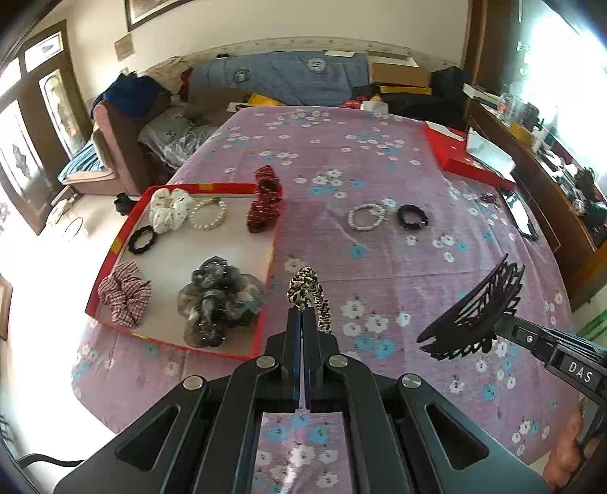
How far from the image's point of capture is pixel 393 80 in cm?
97.4

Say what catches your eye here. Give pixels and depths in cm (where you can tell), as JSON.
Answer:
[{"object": "white bead bracelet", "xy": [366, 216]}, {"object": "leopard-print scrunchie", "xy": [309, 294], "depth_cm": 13.7}, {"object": "black scrunchie", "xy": [412, 217], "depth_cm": 35.9}, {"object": "red tray", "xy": [213, 187], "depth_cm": 36.9}]

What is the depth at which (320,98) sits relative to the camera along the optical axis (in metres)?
1.347

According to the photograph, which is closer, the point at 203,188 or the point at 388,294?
the point at 388,294

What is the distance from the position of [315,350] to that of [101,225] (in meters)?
2.263

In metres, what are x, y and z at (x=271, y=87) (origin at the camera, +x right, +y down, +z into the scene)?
(-0.216, -1.186, 1.354)

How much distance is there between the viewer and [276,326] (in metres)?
0.259

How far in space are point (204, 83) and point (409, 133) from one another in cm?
172.1

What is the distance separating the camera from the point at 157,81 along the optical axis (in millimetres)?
1171

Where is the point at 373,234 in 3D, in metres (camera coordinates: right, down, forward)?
(0.107, -0.029, 0.338)

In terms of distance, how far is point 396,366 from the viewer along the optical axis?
0.744 feet

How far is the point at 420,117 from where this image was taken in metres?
1.035

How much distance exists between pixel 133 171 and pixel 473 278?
2.054 m

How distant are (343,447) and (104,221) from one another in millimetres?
2274

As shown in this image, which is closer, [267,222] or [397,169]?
[267,222]

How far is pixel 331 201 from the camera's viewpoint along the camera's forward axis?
0.381 metres

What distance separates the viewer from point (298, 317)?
109mm

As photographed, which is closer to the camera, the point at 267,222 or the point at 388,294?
the point at 388,294
